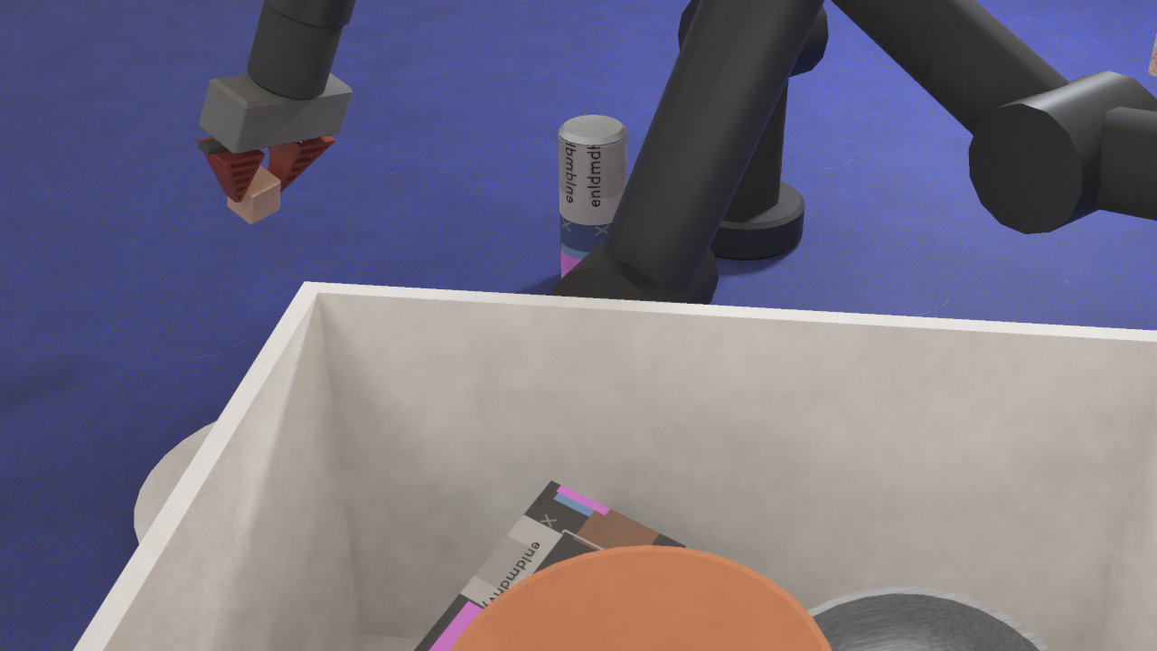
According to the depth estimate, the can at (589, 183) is 99.3cm from the camera.
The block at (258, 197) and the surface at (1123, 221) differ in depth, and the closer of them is the block at (258, 197).
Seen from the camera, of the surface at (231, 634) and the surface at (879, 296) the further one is the surface at (879, 296).
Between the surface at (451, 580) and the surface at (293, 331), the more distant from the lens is the surface at (451, 580).
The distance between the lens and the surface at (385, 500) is 66.9cm.
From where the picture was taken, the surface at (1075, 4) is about 166.9cm away.
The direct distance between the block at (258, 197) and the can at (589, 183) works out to 24.6cm.
